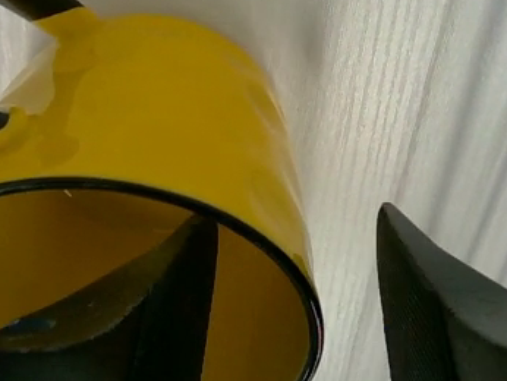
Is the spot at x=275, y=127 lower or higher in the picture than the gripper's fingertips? higher
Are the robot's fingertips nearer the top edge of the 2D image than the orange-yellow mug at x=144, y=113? no
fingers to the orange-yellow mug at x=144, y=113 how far 54 mm
